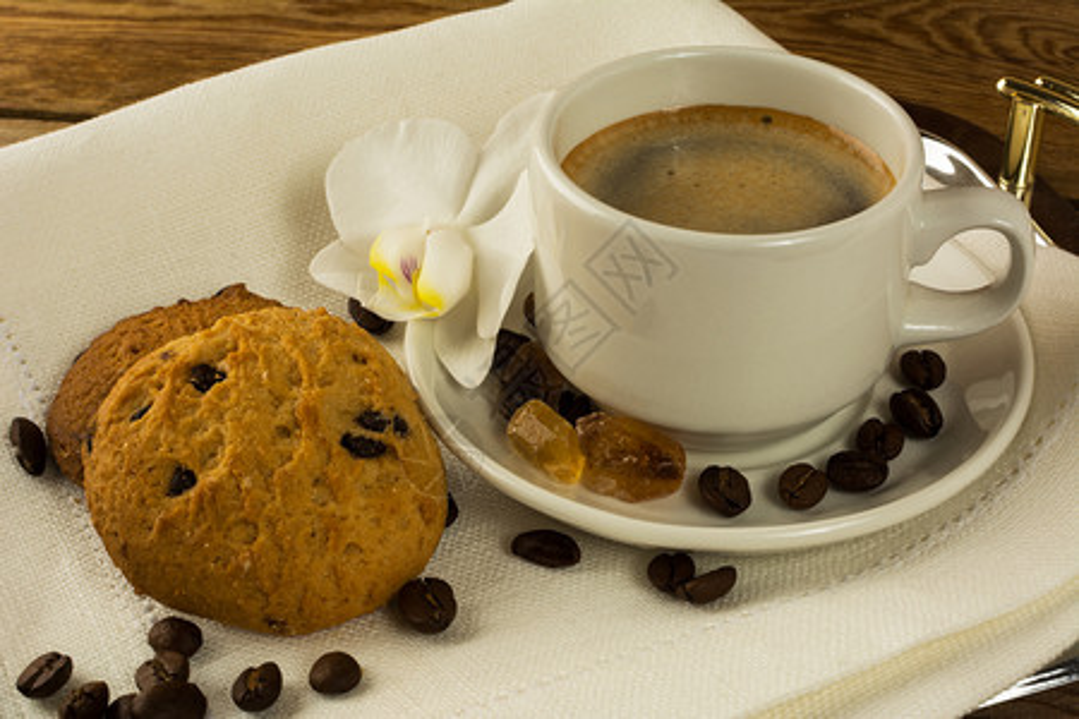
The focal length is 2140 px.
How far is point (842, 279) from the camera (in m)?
0.368
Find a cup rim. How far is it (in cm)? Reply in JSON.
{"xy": [727, 238], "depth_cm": 35.9}
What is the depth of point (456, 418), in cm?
39.7
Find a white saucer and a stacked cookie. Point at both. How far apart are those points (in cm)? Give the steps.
White saucer: at (770, 521), depth ≈ 37.7 cm
Stacked cookie: at (264, 470), depth ≈ 36.0 cm
Offset in the image plane ≈ 8.7 cm
Depth offset = 37.7 − 36.0 = 1.7 cm
Total distance = √(offset in the image plane² + depth offset²) = √(8.7² + 1.7²) = 8.9 cm
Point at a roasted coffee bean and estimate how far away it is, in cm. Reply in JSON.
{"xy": [547, 547], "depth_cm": 37.7}
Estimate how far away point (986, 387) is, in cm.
40.2
